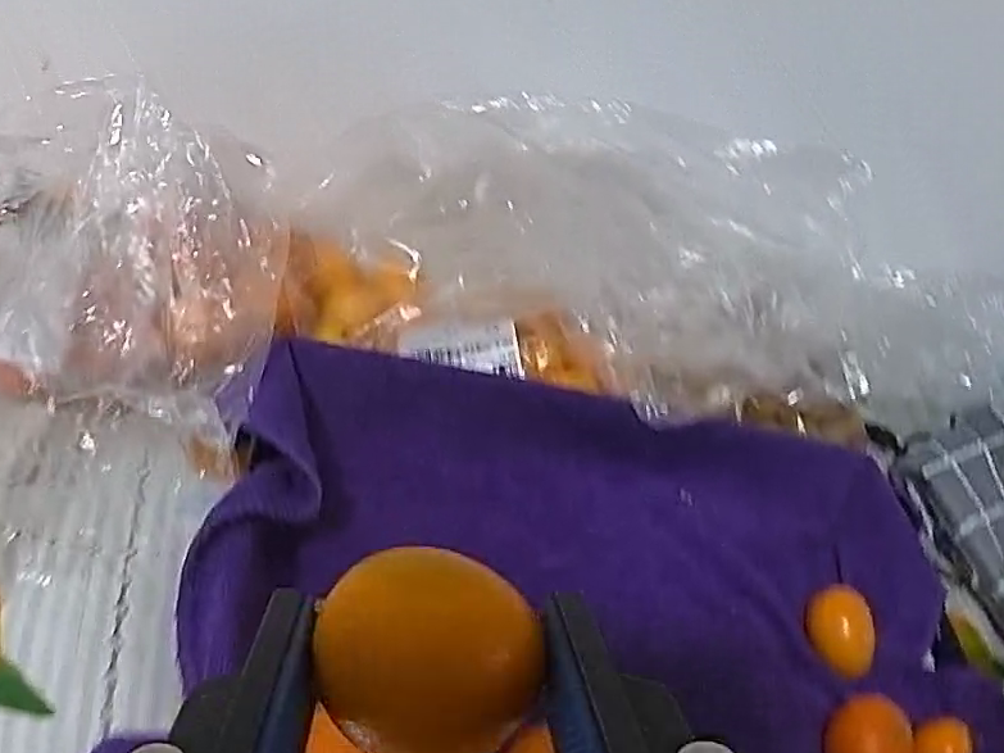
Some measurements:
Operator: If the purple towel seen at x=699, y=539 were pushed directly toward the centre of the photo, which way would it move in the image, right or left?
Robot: left
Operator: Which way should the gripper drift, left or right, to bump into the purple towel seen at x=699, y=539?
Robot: right
